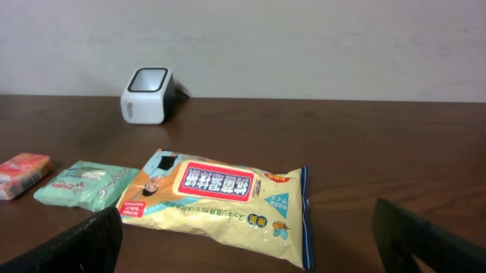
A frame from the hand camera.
In Hebrew reading order, which of the mint-green packet located at x=88, y=186 or the yellow pack located at x=193, y=194 would be read first?
Answer:
The yellow pack.
If the robot grabbed at the view's centre and missed the mint-green packet located at x=88, y=186, on which side of the mint-green packet located at x=88, y=186 did that attempt land, right or left?
Answer:
Right.
